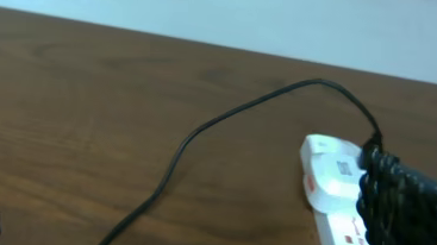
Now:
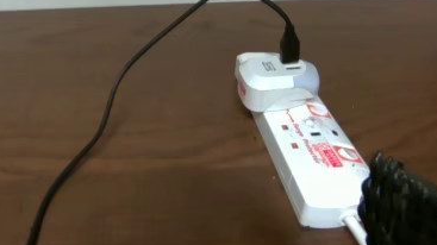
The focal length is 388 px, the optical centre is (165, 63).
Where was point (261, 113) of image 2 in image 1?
[324, 214]
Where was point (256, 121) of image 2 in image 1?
[316, 218]
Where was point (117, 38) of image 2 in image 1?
[185, 78]
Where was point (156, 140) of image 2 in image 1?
[210, 212]
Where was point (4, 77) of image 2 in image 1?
[72, 98]
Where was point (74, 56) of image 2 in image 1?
[141, 90]
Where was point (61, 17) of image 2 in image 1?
[134, 40]
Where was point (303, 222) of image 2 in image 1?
out of view
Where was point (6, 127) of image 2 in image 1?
[67, 158]
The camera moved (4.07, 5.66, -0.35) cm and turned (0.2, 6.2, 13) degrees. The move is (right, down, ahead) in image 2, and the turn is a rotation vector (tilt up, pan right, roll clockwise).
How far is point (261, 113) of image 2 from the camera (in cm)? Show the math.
Same point in image 1: (324, 214)
Lens distortion: small
With the camera's turn undone = (324, 214) rotated by (-0.2, -6.2, -13) degrees = (306, 176)
Shift in y = 176 - 113 = 63 px
Pixels from centre = 176 - 63 = 113 px
Depth = (focal length · move down - pixels from centre · move ahead) / shift = (388 · 5.66 - 113 · (-0.35)) / 63 = (2196.08 - (-39.55)) / 63 = 2235.63 / 63 = 35.5 cm
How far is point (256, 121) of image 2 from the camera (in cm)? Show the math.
Same point in image 1: (316, 218)
Lens distortion: small
With the camera's turn undone = (316, 218) rotated by (-0.2, -6.2, -13) degrees = (299, 182)
Shift in y = 182 - 121 = 61 px
Pixels from centre = 182 - 63 = 119 px
Depth = (focal length · move down - pixels from centre · move ahead) / shift = (388 · 5.66 - 119 · (-0.35)) / 61 = (2196.08 - (-41.65)) / 61 = 2237.73 / 61 = 36.7 cm
